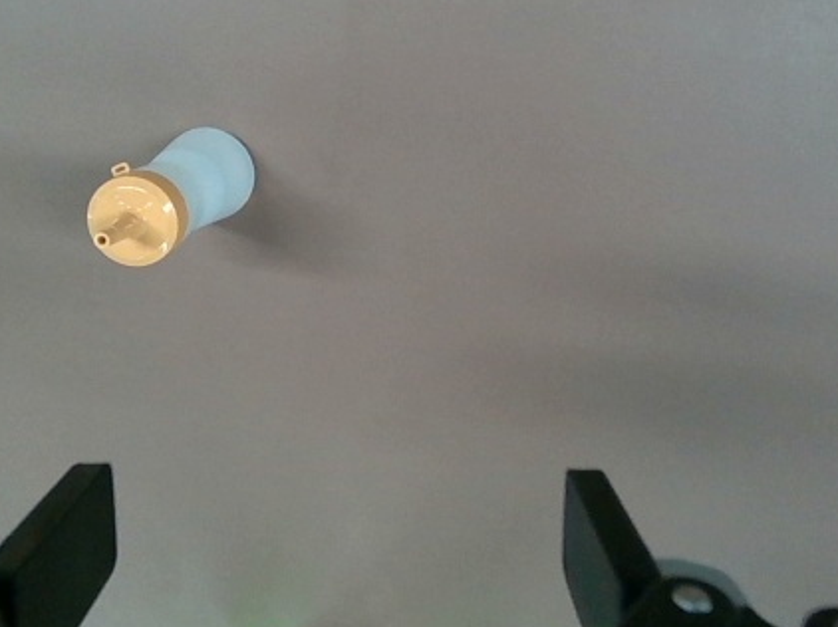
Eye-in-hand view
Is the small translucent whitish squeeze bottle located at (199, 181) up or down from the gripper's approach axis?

up

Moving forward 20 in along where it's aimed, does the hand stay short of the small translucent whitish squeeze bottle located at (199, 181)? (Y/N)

N

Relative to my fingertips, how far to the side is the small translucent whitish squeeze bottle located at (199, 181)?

11.0 cm left

